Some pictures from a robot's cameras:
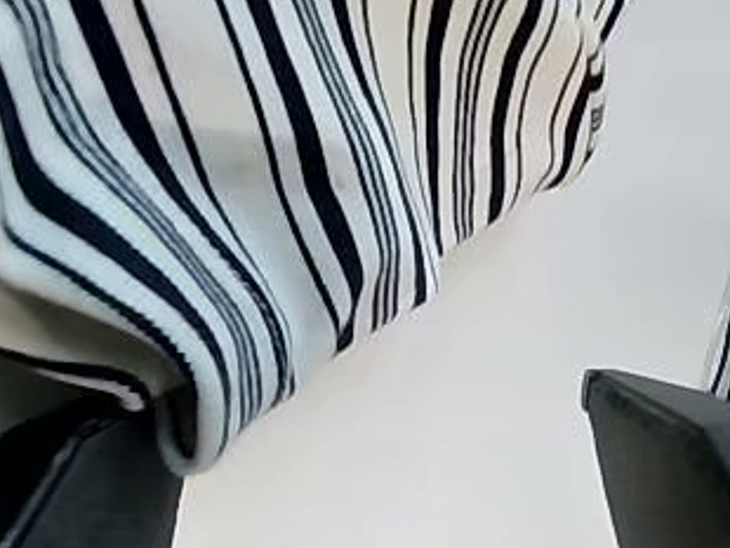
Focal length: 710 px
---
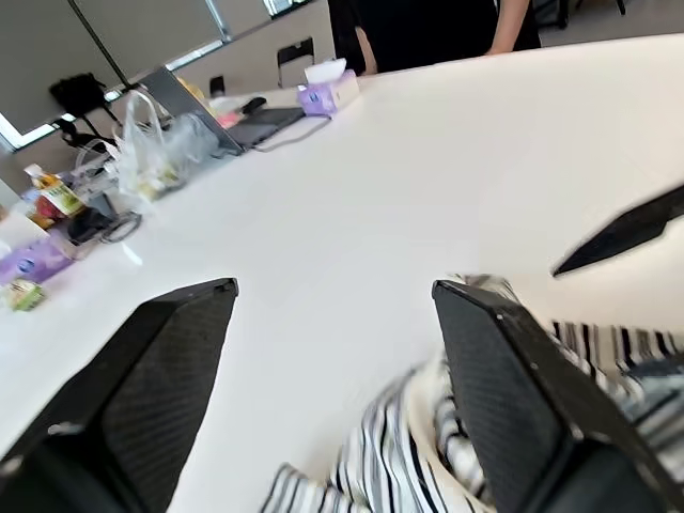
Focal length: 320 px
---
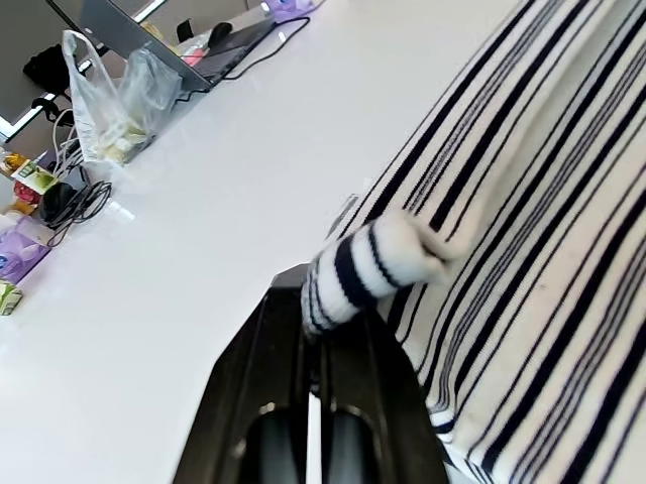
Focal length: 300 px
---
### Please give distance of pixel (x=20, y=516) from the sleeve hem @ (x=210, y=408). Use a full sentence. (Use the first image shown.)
The distance of pixel (x=20, y=516) from the sleeve hem @ (x=210, y=408) is about 2.4 cm.

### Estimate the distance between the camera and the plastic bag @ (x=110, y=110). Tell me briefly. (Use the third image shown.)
The scene depth at the plastic bag @ (x=110, y=110) is 57.3 cm.

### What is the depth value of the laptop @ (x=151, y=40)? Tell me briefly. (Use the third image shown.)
The scene depth at the laptop @ (x=151, y=40) is 56.6 cm.

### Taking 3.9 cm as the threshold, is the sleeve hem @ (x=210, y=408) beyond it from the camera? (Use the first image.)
Yes

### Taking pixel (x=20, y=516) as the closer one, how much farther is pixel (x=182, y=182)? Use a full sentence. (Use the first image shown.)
The depth gap between pixel (x=20, y=516) and the farther pixel (x=182, y=182) is 2.2 cm.

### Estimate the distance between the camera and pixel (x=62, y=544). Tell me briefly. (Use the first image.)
Measured from the camera, pixel (x=62, y=544) is 6.4 cm away.

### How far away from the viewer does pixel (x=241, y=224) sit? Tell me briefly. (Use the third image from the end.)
The range from the camera to pixel (x=241, y=224) is 9.1 cm.

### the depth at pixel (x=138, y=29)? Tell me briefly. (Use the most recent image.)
Pixel (x=138, y=29) sits 54.8 cm from the camera.

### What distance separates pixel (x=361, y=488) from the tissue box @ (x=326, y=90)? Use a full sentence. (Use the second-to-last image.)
The distance of pixel (x=361, y=488) from the tissue box @ (x=326, y=90) is about 77.8 cm.

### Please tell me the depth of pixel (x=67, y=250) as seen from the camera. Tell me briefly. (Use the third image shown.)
From the lens, pixel (x=67, y=250) is about 52.0 cm away.

